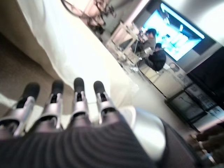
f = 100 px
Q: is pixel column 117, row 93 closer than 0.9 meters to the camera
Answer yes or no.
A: Yes.
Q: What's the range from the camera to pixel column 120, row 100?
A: 55.1 centimeters or so.
